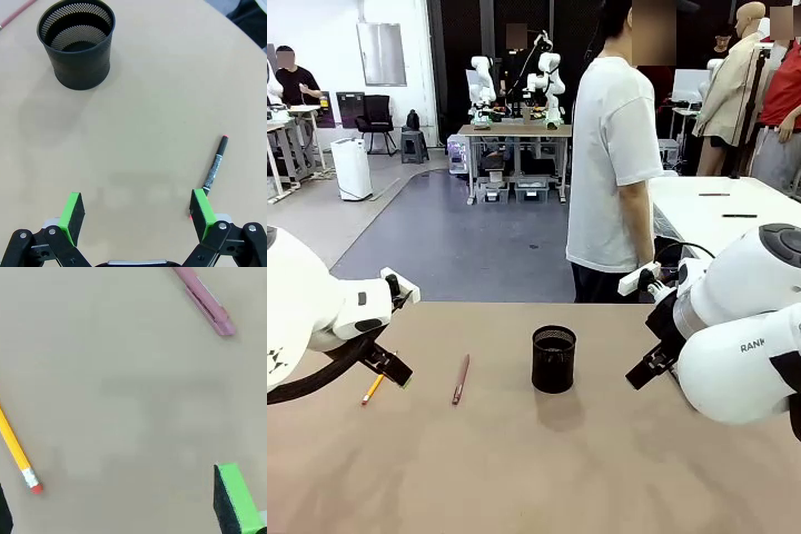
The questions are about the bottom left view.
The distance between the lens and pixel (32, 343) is 0.258 metres.
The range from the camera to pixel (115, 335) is 0.253 metres.
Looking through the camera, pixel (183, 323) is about 0.250 metres away.
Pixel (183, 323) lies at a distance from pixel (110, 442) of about 0.093 metres.
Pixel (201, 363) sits 0.248 metres from the camera.
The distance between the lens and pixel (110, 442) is 0.251 metres.
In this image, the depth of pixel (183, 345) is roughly 0.249 metres.
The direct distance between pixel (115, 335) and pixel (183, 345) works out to 0.046 metres.
